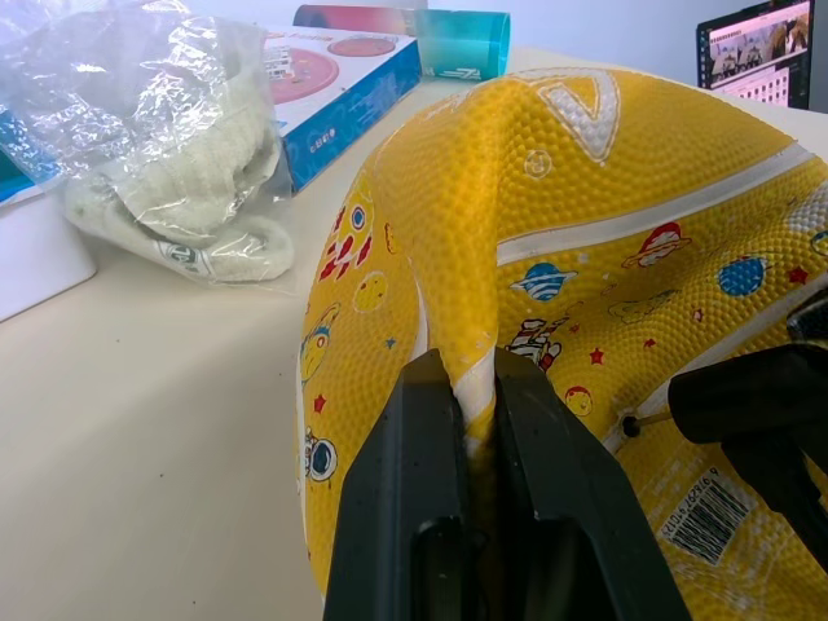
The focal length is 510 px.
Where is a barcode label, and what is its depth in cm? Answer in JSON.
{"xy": [703, 524], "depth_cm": 15.1}
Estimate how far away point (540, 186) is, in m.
0.10
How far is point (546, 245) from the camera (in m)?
0.11
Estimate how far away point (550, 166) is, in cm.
10.2
